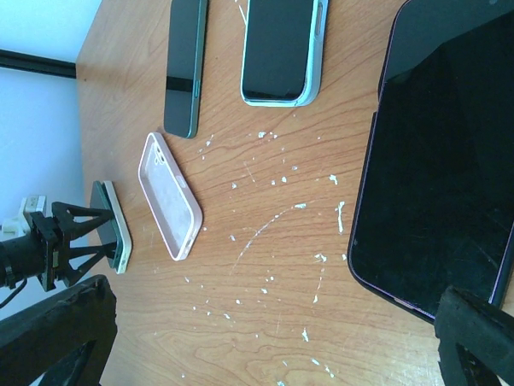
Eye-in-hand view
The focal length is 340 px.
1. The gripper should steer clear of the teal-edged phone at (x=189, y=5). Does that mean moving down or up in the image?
down
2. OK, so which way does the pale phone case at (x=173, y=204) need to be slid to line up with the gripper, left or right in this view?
right
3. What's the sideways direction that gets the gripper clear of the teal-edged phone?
right
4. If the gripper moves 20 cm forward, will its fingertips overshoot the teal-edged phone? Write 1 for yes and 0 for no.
0
